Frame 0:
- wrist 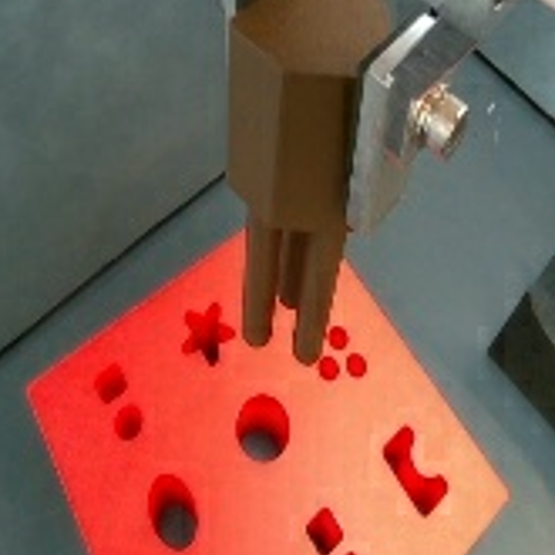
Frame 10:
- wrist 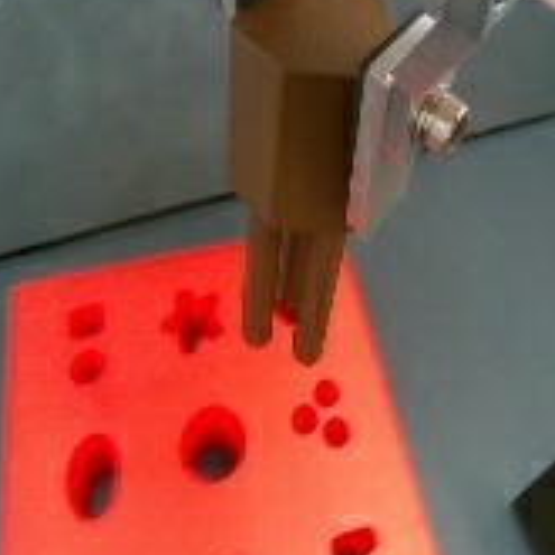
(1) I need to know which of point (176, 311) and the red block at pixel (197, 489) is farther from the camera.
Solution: point (176, 311)
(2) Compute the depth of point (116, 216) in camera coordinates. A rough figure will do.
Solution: 428mm
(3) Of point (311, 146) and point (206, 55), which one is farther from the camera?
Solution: point (206, 55)
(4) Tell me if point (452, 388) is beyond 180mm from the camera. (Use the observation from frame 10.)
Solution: yep
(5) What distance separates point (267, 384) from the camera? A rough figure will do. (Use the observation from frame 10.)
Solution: 331mm
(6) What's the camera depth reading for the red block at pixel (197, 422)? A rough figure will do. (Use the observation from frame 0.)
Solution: 347mm
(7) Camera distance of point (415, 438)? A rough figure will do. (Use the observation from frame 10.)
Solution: 378mm
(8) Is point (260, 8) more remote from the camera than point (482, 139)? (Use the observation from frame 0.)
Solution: nope
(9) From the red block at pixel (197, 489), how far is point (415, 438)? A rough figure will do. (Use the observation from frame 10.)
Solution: 164mm
